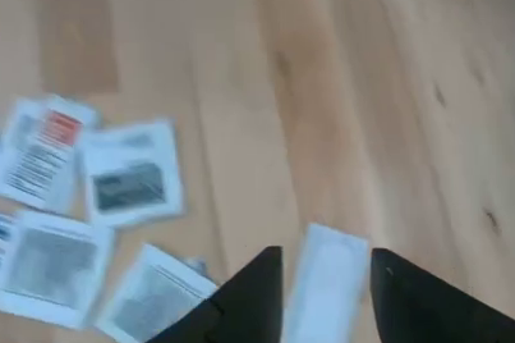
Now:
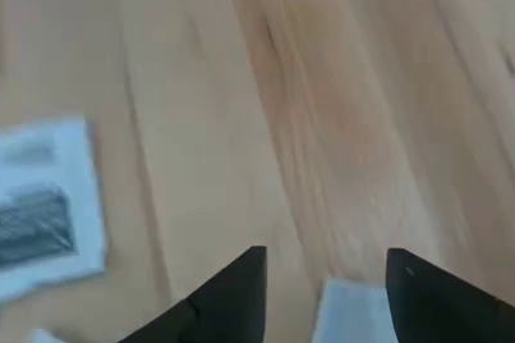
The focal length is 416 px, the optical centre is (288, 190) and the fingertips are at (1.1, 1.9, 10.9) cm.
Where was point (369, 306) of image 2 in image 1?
[335, 242]
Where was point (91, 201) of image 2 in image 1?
[174, 172]
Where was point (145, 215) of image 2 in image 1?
[206, 183]
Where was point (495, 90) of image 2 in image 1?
[428, 113]
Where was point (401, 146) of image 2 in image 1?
[365, 148]
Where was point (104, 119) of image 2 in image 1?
[181, 122]
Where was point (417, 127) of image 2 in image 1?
[376, 137]
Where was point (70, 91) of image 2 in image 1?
[161, 103]
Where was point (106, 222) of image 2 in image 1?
[184, 185]
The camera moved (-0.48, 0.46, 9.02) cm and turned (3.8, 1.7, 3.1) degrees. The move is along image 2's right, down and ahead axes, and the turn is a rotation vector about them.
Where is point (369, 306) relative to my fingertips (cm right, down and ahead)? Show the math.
In image 1: (335, 242)
Lens distortion: small
Without the rotation = (335, 242) rotated by (-3.8, -1.7, -3.1) degrees = (326, 268)
Parallax in x = 326 - 369 = -43 px
Pixels from centre = 326 - 288 = 38 px
Depth = (focal length × move right - pixels from centre × move ahead) / parallax = (416 × (-0.48) - 38 × 9.02) / (-43) = (-199.68 - 342.76) / (-43) = -542.44 / (-43) = 12.6 cm
Right of the camera = (x - centre x) × depth / focal length = (369 - 288) × 12.6 / 416 = 2.5 cm
Down from the camera = (y - centre y) × depth / focal length = (306 - 190) × 12.6 / 416 = 3.5 cm
Offset = (right, down, depth) - fingertips = (2.5, 3.5, 12.6) - (1.1, 1.9, 10.9) = (1.4, 1.6, 1.7) cm
Between the fingers? no
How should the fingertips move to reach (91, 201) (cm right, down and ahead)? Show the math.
In image 1: (174, 172)
Lens distortion: small
Without the rotation = (174, 172) rotated by (-3.8, -1.7, -3.1) degrees = (161, 206)
Parallax in x = 161 - 91 = 70 px
Pixels from centre = 161 - 288 = -127 px
Depth = (focal length × move right - pixels from centre × move ahead) / parallax = (416 × (-0.48) - (-127) × 9.02) / 70 = (-199.68 - (-1145.54)) / 70 = 945.86 / 70 = 13.5 cm
Right of the camera = (x - centre x) × depth / focal length = (91 - 288) × 13.5 / 416 = -6.4 cm
Down from the camera = (y - centre y) × depth / focal length = (201 - 190) × 13.5 / 416 = 0.4 cm
Offset = (right, down, depth) - fingertips = (-6.4, 0.4, 13.5) - (1.1, 1.9, 10.9) = (-7.5, -1.5, 2.6) cm
Between the fingers? no
